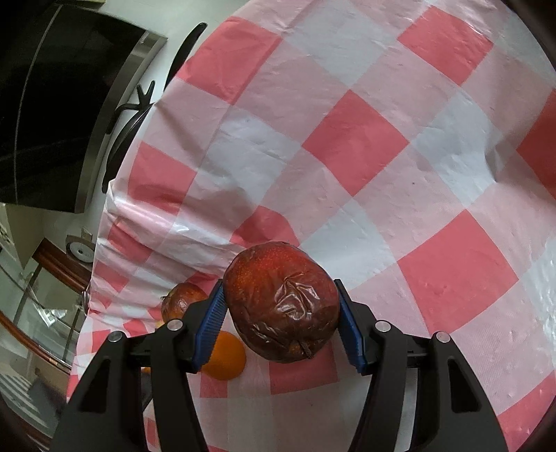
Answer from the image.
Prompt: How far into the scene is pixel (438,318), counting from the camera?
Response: 0.077 m.

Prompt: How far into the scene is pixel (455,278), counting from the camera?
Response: 0.080 m.

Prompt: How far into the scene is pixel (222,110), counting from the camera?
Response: 0.121 m.

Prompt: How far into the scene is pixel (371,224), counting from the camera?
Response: 0.134 m.

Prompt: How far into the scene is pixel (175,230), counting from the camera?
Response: 0.177 m.

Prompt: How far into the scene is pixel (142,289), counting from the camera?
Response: 0.250 m.

